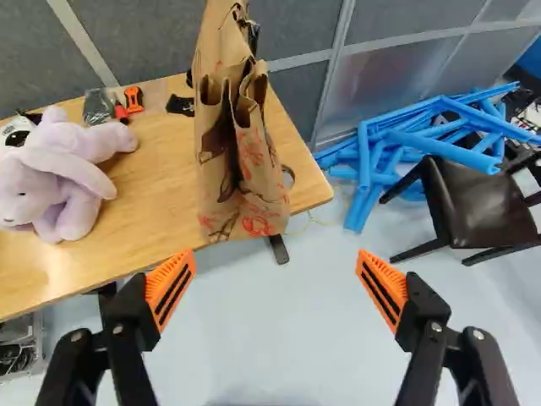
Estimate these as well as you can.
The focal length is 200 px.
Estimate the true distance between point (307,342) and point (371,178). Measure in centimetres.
92 cm
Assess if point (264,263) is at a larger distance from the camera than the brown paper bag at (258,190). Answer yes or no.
yes
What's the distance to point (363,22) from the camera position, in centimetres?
79 cm
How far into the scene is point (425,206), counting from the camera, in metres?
1.29 m
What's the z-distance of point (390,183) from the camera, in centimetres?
115 cm
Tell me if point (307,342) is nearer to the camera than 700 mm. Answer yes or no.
no
